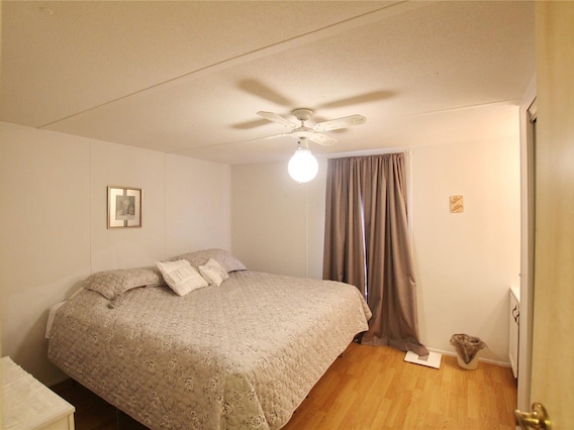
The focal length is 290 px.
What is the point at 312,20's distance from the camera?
3.60ft

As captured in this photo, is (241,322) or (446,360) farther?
(446,360)

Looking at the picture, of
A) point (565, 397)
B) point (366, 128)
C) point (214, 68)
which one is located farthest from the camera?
point (366, 128)

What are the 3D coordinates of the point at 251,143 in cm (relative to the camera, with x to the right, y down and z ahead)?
(-38, -76, 306)

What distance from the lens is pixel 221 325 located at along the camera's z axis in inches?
78.3

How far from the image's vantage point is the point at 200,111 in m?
2.07

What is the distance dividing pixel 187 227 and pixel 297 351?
248 centimetres

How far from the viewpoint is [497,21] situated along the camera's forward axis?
1.10 m

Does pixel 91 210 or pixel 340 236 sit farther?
pixel 340 236

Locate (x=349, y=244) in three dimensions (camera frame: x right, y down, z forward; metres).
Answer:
(0.73, 0.35, 3.40)

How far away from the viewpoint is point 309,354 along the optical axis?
6.45ft

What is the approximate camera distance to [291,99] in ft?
6.04

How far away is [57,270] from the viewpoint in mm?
2589

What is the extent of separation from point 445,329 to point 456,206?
1328 mm

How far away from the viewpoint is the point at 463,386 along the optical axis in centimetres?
251

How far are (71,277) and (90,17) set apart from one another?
2422mm

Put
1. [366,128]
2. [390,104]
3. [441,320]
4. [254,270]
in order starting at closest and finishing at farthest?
[390,104], [366,128], [441,320], [254,270]

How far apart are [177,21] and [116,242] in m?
2.56

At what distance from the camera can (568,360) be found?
59cm

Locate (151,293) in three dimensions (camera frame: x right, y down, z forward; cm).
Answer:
(-125, 72, 266)

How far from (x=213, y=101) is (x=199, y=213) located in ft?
7.65

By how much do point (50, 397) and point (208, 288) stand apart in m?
1.64

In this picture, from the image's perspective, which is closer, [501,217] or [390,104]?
[390,104]
